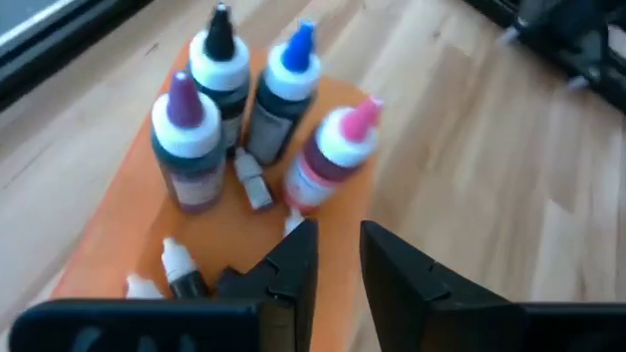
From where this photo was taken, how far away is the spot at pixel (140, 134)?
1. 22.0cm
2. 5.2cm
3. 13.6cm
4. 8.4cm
1
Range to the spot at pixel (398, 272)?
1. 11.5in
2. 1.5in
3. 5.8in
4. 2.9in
4
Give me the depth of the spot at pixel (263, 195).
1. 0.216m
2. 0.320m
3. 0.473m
1
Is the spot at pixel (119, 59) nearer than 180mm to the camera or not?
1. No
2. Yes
1
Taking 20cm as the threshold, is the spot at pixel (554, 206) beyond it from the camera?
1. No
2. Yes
2
